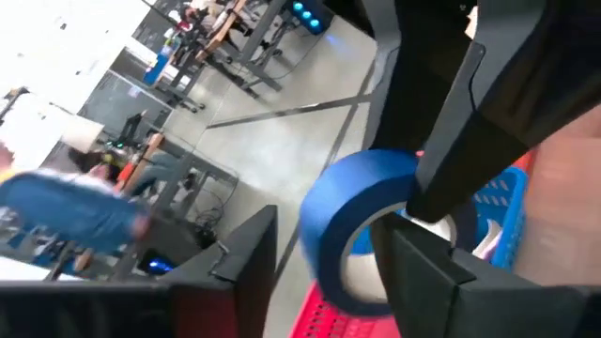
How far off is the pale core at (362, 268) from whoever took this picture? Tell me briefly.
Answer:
The depth of the pale core at (362, 268) is 11.8 cm.
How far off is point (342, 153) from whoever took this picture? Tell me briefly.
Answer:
The depth of point (342, 153) is 190.0 cm.
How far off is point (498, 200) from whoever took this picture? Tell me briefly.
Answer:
The depth of point (498, 200) is 25.0 cm.
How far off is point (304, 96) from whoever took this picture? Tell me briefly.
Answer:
The depth of point (304, 96) is 279.2 cm.
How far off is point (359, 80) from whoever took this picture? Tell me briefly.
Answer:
The depth of point (359, 80) is 220.7 cm.
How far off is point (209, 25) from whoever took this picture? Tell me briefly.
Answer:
The depth of point (209, 25) is 315.7 cm.
